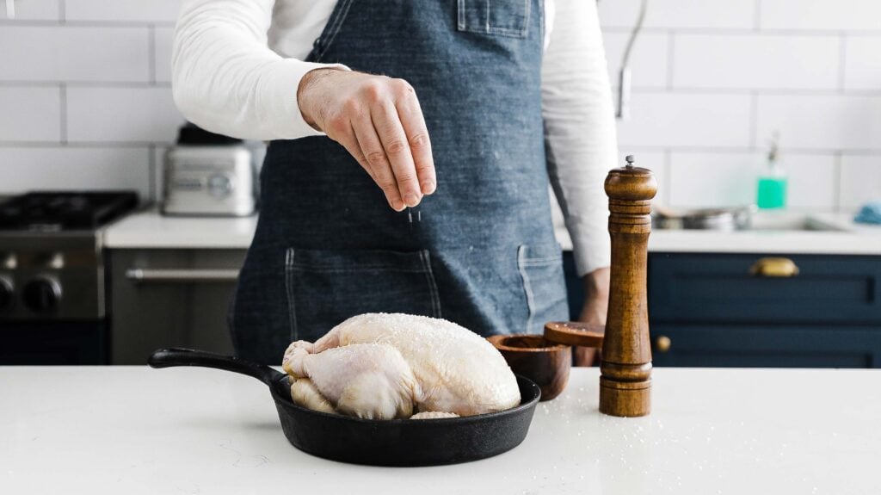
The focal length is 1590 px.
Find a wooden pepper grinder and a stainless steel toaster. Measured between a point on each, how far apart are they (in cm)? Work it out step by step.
Wooden pepper grinder: at (628, 294), depth ≈ 165.5 cm
Stainless steel toaster: at (209, 176), depth ≈ 322.6 cm
Gap in the image plane ≈ 69.1 cm
Depth gap = 322.6 - 165.5 = 157.1 cm
Total distance = √(gap in the image plane² + depth gap²) = √(69.1² + 157.1²) = 171.6 cm
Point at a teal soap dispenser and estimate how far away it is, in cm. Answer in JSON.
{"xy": [773, 180], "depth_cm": 348.8}
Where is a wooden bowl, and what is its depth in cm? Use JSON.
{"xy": [537, 360], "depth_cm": 169.2}
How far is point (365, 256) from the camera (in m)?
2.138
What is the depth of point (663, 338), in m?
2.980
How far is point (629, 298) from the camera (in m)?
1.656
